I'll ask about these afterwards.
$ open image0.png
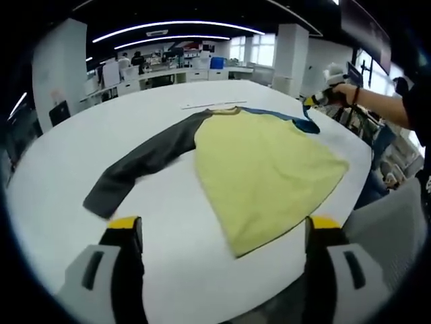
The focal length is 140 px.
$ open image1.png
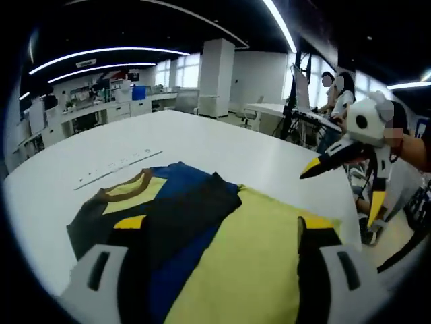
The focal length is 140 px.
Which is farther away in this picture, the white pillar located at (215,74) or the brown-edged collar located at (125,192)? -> The white pillar
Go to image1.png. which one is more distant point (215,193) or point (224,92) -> Point (224,92)
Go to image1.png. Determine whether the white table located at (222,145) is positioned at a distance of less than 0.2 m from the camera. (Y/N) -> N
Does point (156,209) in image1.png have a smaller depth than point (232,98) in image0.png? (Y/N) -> Y
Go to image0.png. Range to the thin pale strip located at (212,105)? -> 0.553 m
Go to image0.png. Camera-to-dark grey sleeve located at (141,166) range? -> 0.252 m
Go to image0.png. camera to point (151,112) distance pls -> 0.497 m
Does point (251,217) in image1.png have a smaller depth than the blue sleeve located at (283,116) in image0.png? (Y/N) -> Y
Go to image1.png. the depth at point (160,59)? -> 5.209 m
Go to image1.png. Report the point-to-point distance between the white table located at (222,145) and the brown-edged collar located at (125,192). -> 0.345 m
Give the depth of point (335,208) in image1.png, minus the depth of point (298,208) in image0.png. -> 0.037 m
